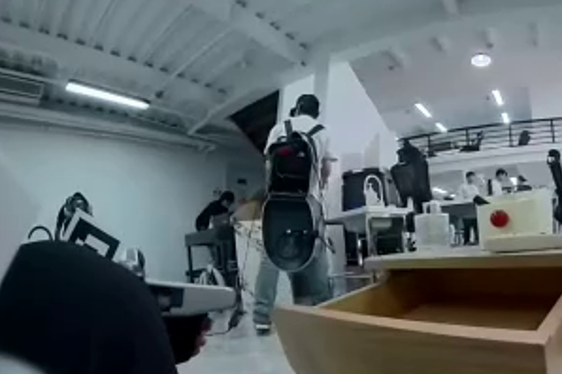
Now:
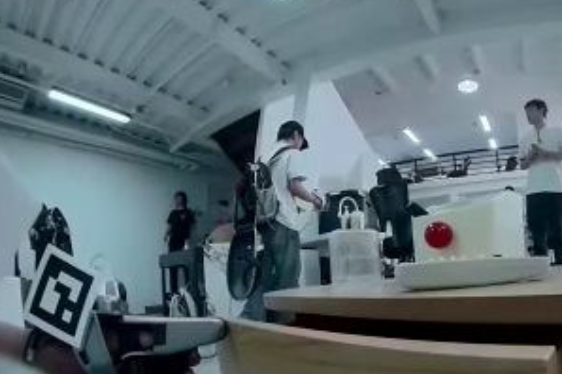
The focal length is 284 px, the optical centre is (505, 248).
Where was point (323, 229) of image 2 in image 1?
[347, 206]
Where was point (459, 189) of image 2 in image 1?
[472, 164]
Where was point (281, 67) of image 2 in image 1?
[300, 48]
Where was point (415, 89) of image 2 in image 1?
[429, 65]
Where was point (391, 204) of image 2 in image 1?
[411, 181]
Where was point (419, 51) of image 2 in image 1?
[436, 32]
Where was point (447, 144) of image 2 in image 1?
[460, 119]
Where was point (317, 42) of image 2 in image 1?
[335, 24]
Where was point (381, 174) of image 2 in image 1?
[402, 152]
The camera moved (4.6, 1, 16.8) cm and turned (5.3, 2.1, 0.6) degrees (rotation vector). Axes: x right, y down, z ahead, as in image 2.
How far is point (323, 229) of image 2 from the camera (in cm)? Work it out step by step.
Match in image 1: (347, 206)
Lens distortion: too large to triangulate
Depth ≈ 257.1 cm
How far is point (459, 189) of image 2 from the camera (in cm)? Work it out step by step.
Match in image 1: (472, 164)
Lens distortion: small
Corrected for the turn = (472, 164) rotated by (-5.3, -2.1, -0.6) degrees = (462, 192)
Parallax in x = 462 − 459 = 3 px, too small to triangulate
Depth ≈ 665.4 cm
